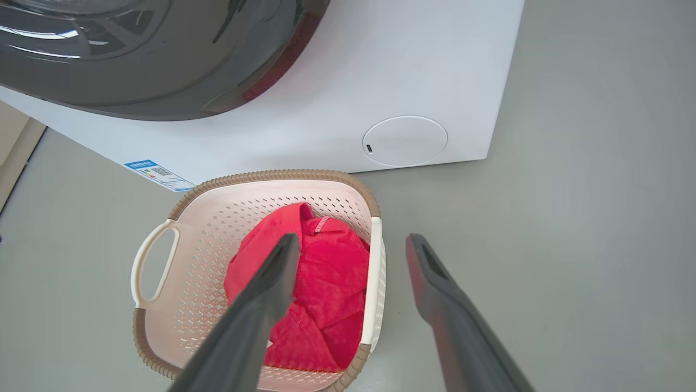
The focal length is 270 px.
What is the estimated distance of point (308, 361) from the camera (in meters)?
0.296
